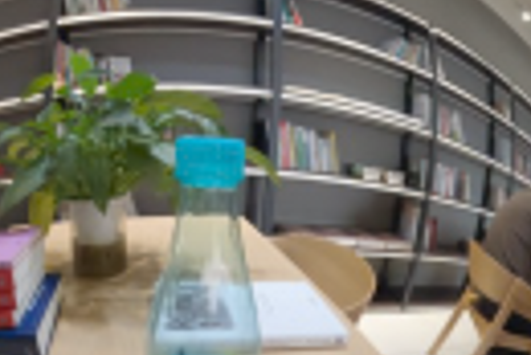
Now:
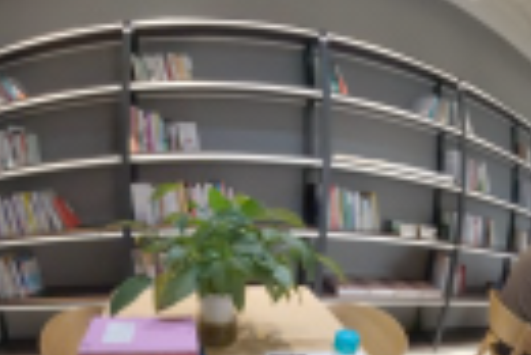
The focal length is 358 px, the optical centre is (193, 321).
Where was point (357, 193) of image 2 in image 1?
[313, 132]
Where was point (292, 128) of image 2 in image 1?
[240, 63]
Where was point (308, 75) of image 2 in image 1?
[259, 8]
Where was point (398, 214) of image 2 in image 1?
[360, 157]
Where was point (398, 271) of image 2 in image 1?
[360, 220]
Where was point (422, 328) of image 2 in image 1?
[388, 285]
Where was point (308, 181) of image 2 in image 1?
[257, 119]
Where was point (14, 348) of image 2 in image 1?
out of view
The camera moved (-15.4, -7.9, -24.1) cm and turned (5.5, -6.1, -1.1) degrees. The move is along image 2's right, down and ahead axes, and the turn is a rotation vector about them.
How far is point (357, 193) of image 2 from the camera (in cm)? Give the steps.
In image 1: (313, 132)
Lens distortion: too large to triangulate
Estimated depth ≈ 192.2 cm
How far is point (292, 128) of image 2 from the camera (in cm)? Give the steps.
In image 1: (240, 63)
Lens distortion: too large to triangulate
Estimated depth ≈ 191.0 cm
